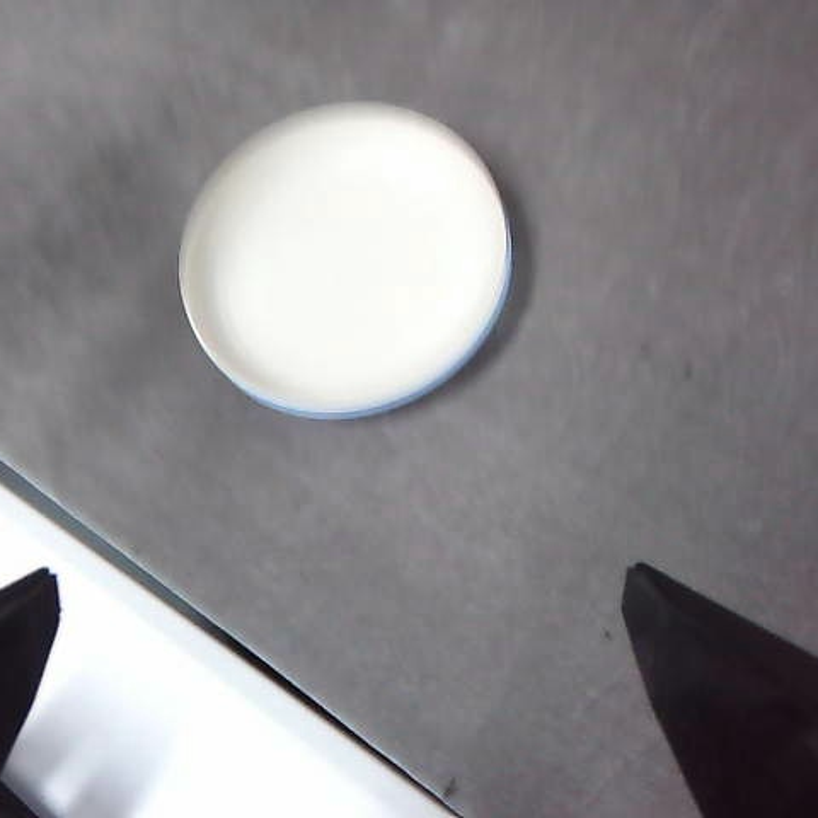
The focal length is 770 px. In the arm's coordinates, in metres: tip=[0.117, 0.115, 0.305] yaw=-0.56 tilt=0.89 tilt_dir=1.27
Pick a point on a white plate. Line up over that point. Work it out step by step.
White plate: at (345, 254)
Going straight down, the gripper lands at: (516, 735)
Gap right in the image ≈ -0.079 m
Gap up in the image ≈ 0.284 m
Image right, in the arm's axes = (cos(yaw), sin(yaw)) = (cos(-0.56), sin(-0.56)) = (0.847, -0.531)
Image up, in the arm's axes = (-sin(yaw), cos(yaw)) = (0.531, 0.847)
Move = gap right × image right + gap up × image up = -0.079 × (0.847, -0.531) + 0.284 × (0.531, 0.847) = (0.084, 0.282) m
New position = tip + move = (0.117, 0.115) + (0.084, 0.282) = (0.201, 0.397) m
Length of the move = √(0.084² + 0.282²) = 0.294 m
Already lined up (within 0.02 m)? 0.294 ≥ 0.02, so no
